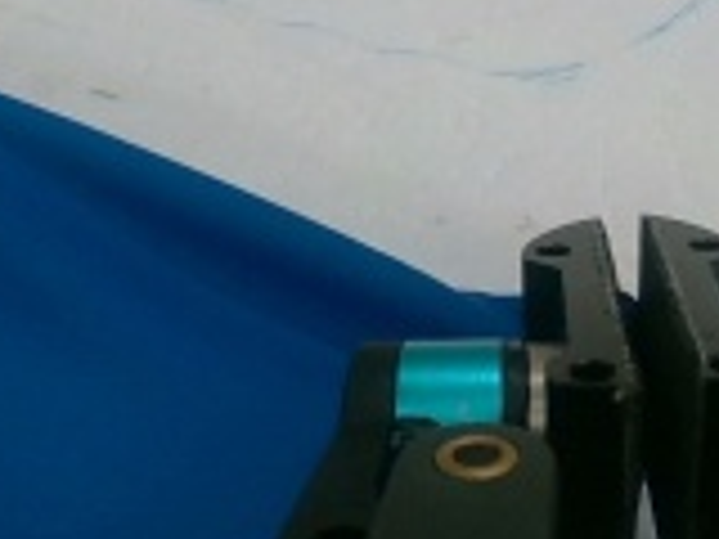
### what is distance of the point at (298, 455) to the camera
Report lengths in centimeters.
12.2 centimeters

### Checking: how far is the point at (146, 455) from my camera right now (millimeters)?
126 millimeters

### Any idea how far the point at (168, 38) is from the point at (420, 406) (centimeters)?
11.2 centimeters

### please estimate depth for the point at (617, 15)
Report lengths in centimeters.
15.6 centimeters

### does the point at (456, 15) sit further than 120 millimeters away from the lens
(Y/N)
Y

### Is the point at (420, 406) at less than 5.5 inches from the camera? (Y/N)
Y

